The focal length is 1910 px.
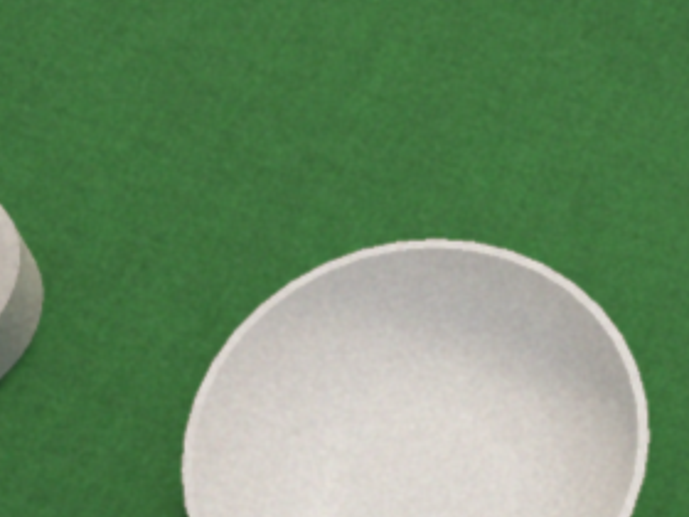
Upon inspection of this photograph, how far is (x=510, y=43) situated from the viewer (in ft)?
2.512

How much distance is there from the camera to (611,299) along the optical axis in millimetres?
694

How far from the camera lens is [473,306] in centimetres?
67.5

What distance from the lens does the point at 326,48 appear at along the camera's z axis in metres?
0.780

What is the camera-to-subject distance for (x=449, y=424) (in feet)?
2.211

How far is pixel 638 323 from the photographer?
68.6 centimetres
